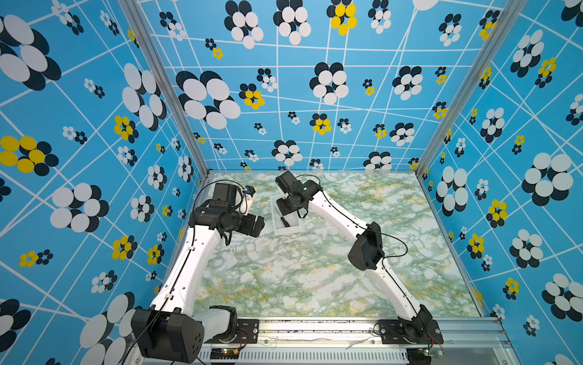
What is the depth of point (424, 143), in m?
1.13
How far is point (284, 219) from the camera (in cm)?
101.9
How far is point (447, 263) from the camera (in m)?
0.90
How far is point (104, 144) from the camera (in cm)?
63.5
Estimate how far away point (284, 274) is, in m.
0.88
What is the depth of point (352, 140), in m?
1.13
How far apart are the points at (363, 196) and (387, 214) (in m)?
0.14
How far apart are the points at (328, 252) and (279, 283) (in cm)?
23.1
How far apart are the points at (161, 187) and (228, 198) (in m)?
0.47
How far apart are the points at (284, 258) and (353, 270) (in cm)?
28.3
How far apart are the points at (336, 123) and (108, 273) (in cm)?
100.5
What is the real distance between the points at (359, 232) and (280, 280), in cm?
42.1
